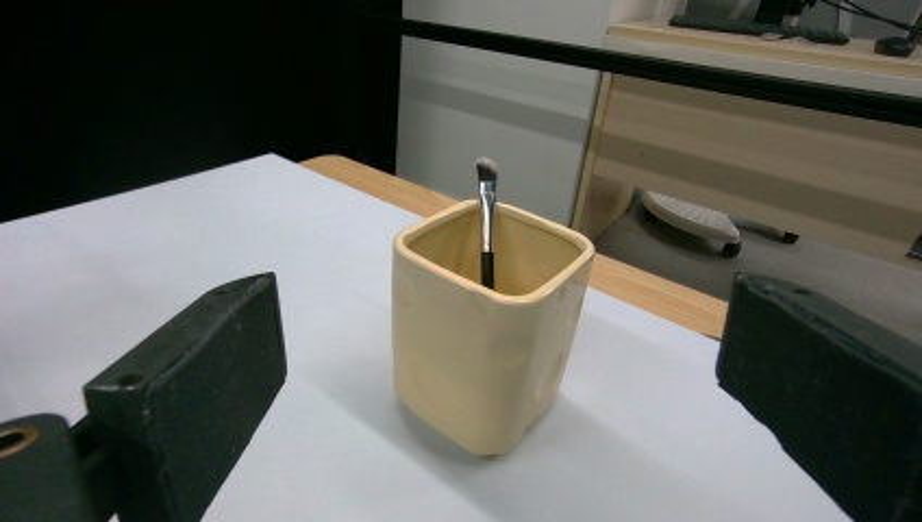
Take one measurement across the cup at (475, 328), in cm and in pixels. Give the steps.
True span ≈ 13.0 cm
Edge pixels: (450, 439), (503, 206)
Span in the image = √((503 - 450)² + (439 - 206)²) = 239 px
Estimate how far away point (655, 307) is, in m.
0.416
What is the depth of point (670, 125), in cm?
127.7
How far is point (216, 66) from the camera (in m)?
1.334
